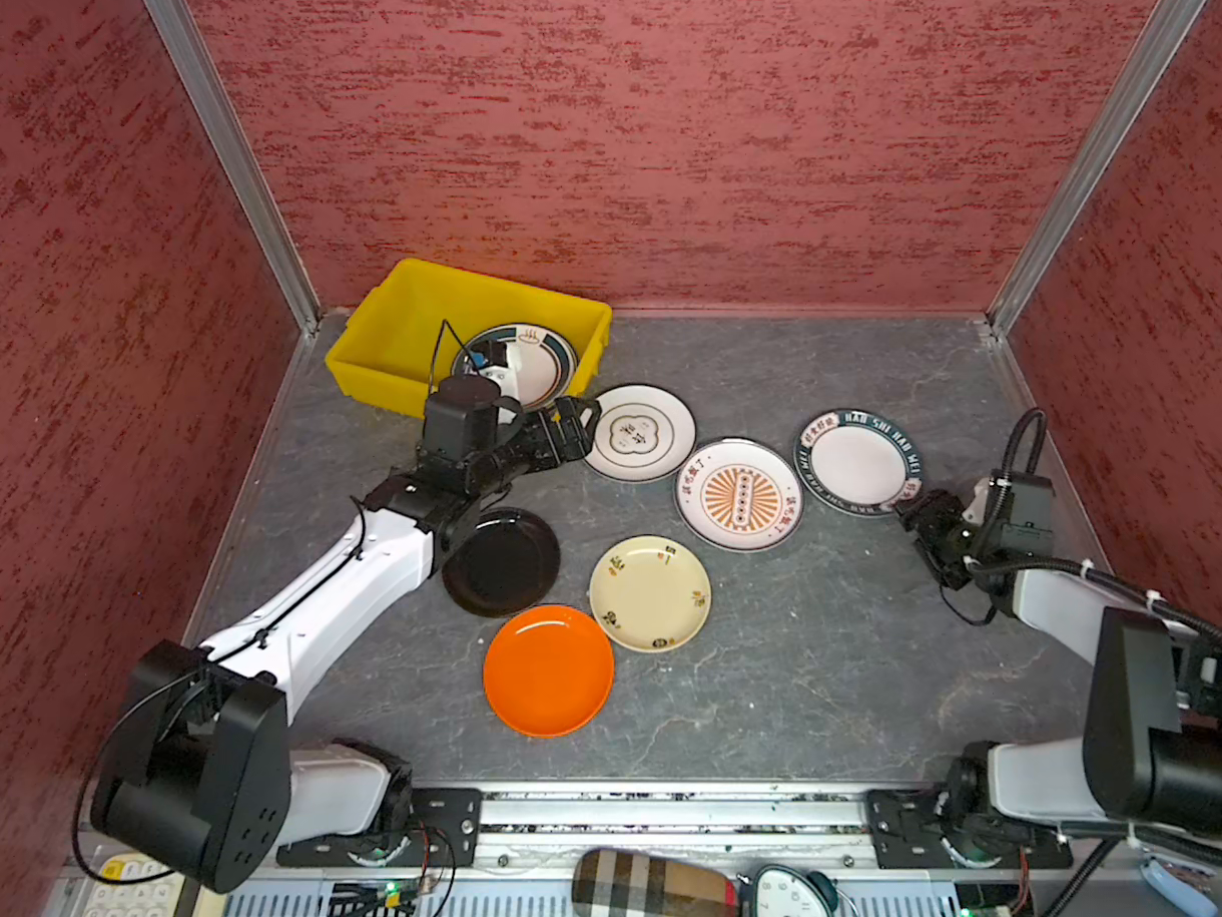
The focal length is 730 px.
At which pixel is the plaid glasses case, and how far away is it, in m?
(650, 896), 0.684 m
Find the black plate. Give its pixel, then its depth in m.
(501, 551), 0.933 m
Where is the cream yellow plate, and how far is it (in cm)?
(648, 592), 91.6 cm
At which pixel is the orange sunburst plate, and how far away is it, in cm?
(734, 493), 101.9 cm
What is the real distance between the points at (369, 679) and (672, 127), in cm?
81.1
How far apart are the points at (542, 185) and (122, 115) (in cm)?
51.7
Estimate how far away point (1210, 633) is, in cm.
48.9
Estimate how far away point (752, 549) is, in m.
0.957
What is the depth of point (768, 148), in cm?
103.5
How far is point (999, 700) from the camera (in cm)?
85.4
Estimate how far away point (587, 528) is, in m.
0.982
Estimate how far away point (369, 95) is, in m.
0.976
